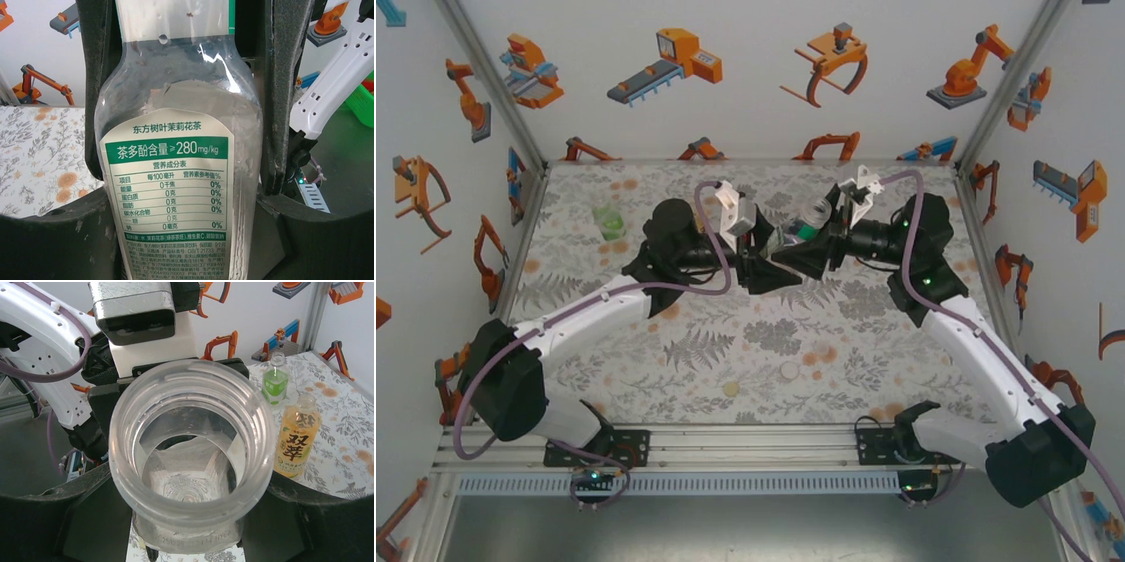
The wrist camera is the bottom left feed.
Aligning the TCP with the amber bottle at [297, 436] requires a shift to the right.
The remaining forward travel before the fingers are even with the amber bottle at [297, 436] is 156 millimeters.
